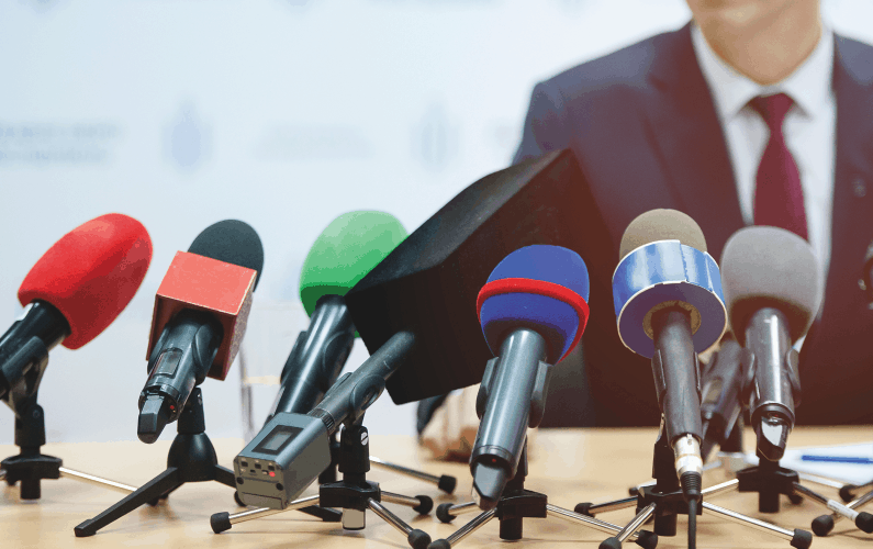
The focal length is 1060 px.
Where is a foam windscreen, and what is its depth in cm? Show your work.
Location: (91, 273)
Endpoints: (57, 309), (141, 223)
Apparent size = sqrt((141 - 57)**2 + (309 - 223)**2) = 120 px
True size ~ 10.0 cm
Distance = focal length * true size / apparent size = 1060 * 10.0 / 120 = 88.3 cm
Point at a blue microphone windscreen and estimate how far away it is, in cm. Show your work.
Location: (533, 300)
Endpoints: (487, 340), (582, 260)
Apparent size = sqrt((582 - 487)**2 + (340 - 260)**2) = 124 px
True size ~ 8.4 cm
Distance = focal length * true size / apparent size = 1060 * 8.4 / 124 = 71.8 cm
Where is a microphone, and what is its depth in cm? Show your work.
Location: (670, 322)
Endpoints: (657, 210), (692, 515)
Apparent size = sqrt((692 - 657)**2 + (515 - 210)**2) = 307 px
True size ~ 20.9 cm
Distance = focal length * true size / apparent size = 1060 * 20.9 / 307 = 72.2 cm
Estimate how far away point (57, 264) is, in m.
0.875
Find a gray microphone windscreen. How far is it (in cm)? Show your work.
Location: (770, 278)
Endpoints: (731, 236), (812, 323)
Apparent size = sqrt((812 - 731)**2 + (323 - 236)**2) = 119 px
True size ~ 9.3 cm
Distance = focal length * true size / apparent size = 1060 * 9.3 / 119 = 82.8 cm
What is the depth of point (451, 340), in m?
0.808
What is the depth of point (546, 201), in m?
0.888
